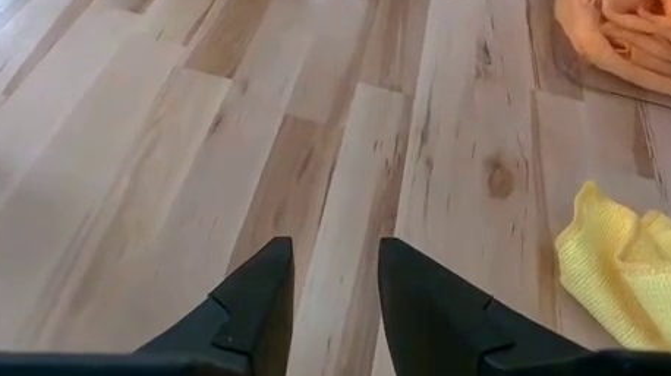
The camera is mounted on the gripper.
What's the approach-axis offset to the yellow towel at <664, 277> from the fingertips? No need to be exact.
roughly 102 millimeters

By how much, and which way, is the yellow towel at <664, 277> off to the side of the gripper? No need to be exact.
right 167 millimeters

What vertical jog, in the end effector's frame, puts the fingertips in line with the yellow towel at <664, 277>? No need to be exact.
down 67 millimeters

